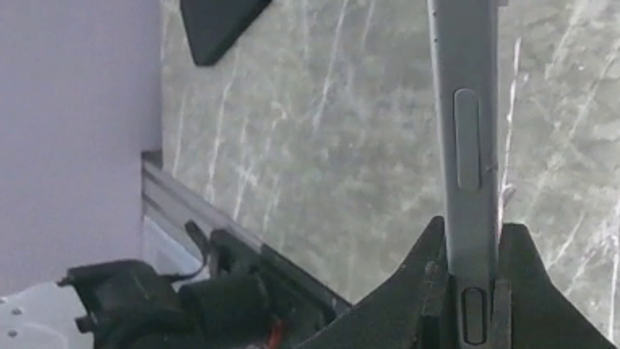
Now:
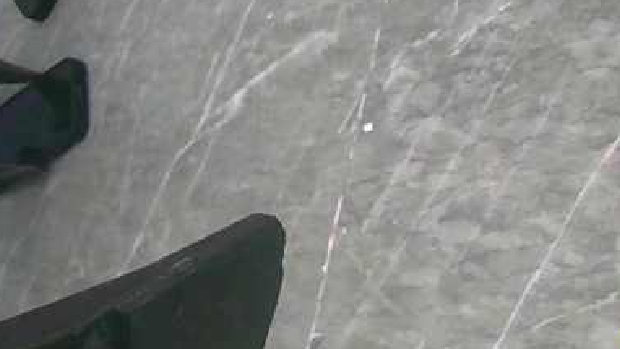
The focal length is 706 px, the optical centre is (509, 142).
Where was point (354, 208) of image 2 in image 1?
[534, 52]
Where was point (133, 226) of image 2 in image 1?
[320, 71]
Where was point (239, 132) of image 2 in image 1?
out of view
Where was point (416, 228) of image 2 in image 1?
[605, 74]
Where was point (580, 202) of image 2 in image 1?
out of view
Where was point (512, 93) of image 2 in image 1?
out of view
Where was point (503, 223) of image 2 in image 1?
out of view
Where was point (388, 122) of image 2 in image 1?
out of view
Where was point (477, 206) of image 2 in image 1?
out of view
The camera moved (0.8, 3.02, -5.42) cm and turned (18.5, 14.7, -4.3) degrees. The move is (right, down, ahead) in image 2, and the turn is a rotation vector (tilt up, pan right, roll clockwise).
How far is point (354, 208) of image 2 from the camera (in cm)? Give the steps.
Same point in image 1: (534, 52)
Lens distortion: small
Corrected for the turn = (534, 52) rotated by (-18.5, -14.7, 4.3) degrees = (346, 279)
Disparity in y = 279 - 208 = 71 px
Pixels from centre = 279 - 142 = 137 px
Depth = (focal length * move down - pixels from centre * move ahead) / disparity = (706 * 3.02 - 137 * (-5.42)) / 71 = (2132.12 - (-742.54)) / 71 = 2874.66 / 71 = 40.5 cm
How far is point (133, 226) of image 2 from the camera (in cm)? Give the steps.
Same point in image 1: (320, 71)
Lens distortion: small
Corrected for the turn = (320, 71) rotated by (-18.5, -14.7, 4.3) degrees = (97, 284)
Disparity in y = 284 - 226 = 58 px
Pixels from centre = 284 - 142 = 142 px
Depth = (focal length * move down - pixels from centre * move ahead) / disparity = (706 * 3.02 - 142 * (-5.42)) / 58 = (2132.12 - (-769.64)) / 58 = 2901.76 / 58 = 50.0 cm
